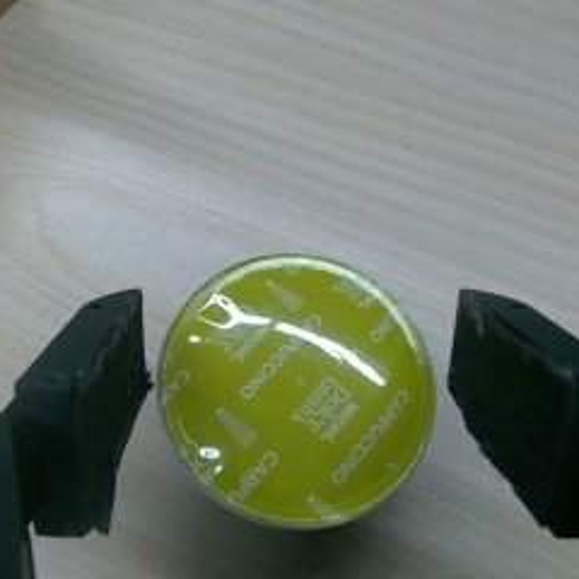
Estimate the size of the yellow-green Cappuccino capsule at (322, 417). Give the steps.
Real size ≈ 4.9 cm
Opposite edges: (197, 292), (395, 490)
Size in pixels = √((395 - 197)² + (490 - 292)²) = 280 px
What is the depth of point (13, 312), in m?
0.140
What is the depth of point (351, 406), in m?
0.080
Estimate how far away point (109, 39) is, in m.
0.188
